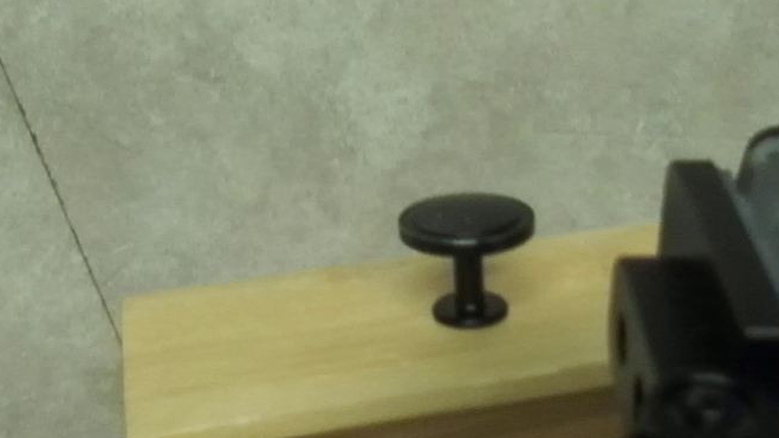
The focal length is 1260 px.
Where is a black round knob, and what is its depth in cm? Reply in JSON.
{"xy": [461, 225], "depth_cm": 27.1}
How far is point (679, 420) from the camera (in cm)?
11.3
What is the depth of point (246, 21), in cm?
37.2
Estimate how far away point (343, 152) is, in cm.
39.5
